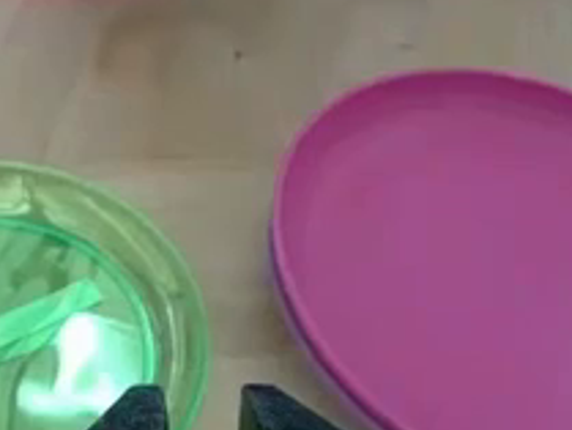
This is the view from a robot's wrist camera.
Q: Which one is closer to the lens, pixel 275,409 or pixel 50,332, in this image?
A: Pixel 275,409 is nearer.
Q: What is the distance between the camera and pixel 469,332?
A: Maybe 33.6 centimeters.
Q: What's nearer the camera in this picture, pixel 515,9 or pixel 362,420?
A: That's pixel 362,420.
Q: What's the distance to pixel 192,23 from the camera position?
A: Approximately 53.5 centimeters.
